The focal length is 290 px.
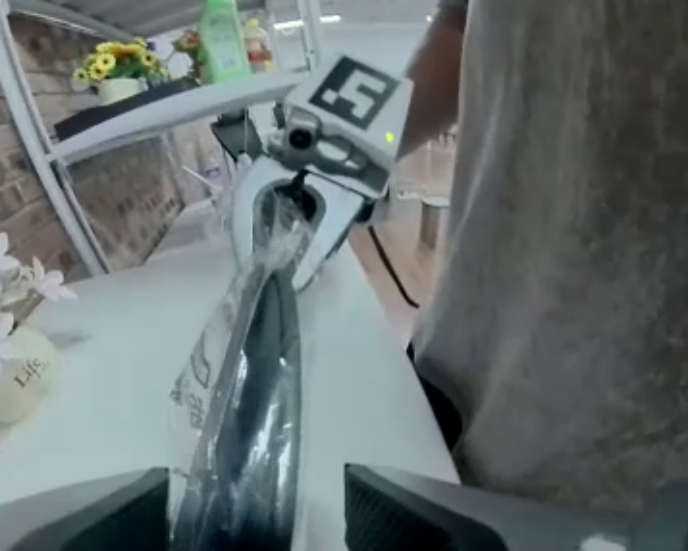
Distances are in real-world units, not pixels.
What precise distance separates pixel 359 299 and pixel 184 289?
0.807ft

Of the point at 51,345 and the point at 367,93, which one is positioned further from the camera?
the point at 51,345

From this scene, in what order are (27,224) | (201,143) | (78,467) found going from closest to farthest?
(78,467) < (27,224) < (201,143)

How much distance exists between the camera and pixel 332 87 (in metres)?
0.21

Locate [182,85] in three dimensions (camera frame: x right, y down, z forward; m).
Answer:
(-0.290, -0.395, 0.477)

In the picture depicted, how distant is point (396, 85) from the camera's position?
209 millimetres

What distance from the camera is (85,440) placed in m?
0.17

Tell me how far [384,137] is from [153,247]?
3.338 ft

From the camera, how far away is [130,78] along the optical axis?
19.27 inches

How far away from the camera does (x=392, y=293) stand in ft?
5.41

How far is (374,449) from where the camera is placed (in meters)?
0.19

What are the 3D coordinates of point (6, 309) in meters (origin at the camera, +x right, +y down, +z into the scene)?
(-0.335, 0.020, 0.166)

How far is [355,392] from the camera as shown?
235 mm

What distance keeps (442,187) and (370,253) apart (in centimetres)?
155.9

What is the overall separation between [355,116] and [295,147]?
0.161 ft

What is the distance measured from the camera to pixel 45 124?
42.9 centimetres

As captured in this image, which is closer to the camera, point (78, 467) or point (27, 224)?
point (78, 467)
